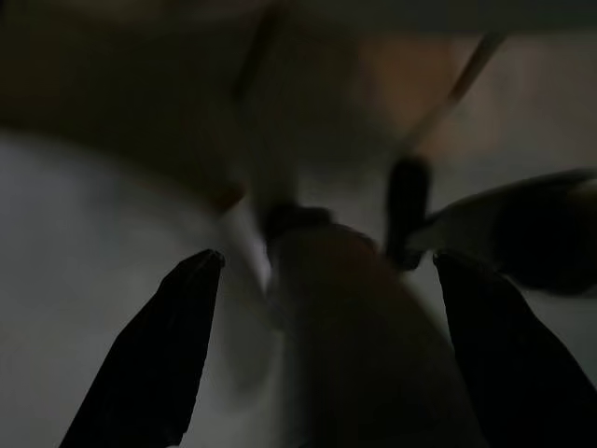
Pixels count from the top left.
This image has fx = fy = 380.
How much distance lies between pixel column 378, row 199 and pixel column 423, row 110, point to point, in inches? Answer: 6.6 in
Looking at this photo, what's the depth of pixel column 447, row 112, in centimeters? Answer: 64.4 cm
